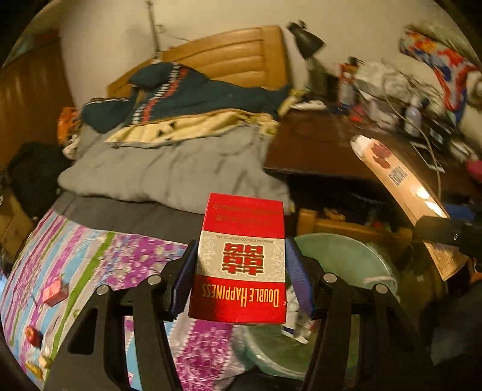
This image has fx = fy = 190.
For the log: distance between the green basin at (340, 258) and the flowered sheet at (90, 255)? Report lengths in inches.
Looks like 26.4 inches.

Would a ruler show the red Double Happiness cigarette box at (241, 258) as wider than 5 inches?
No

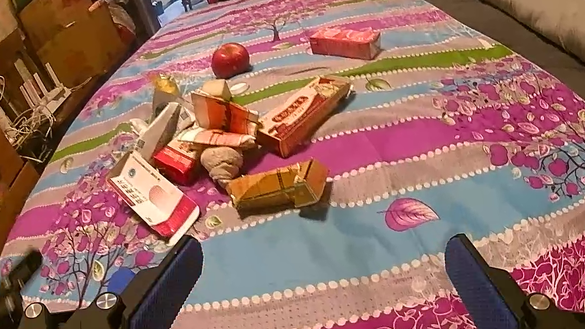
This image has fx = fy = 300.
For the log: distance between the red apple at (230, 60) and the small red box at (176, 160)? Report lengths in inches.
Looks like 10.8 inches.

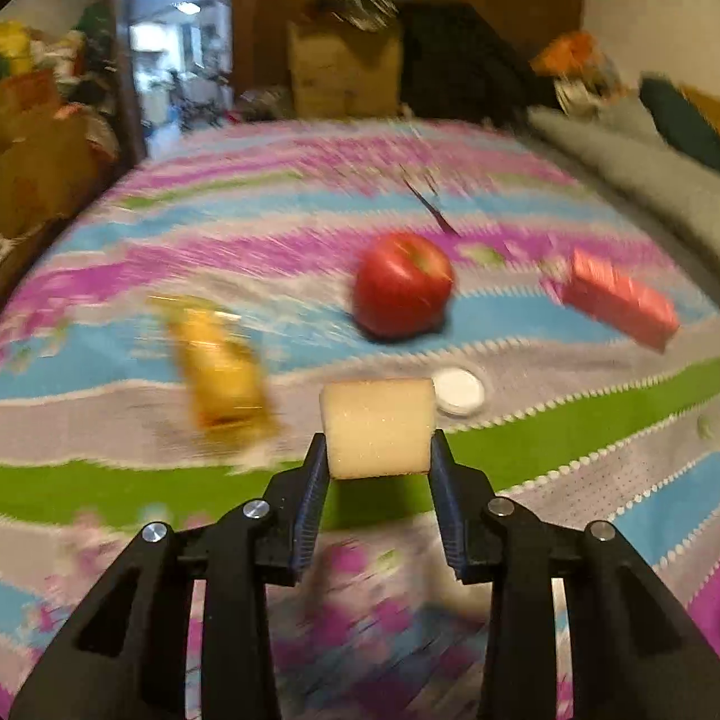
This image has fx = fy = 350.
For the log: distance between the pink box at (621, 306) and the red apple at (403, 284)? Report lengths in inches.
Looks like 8.7 inches.

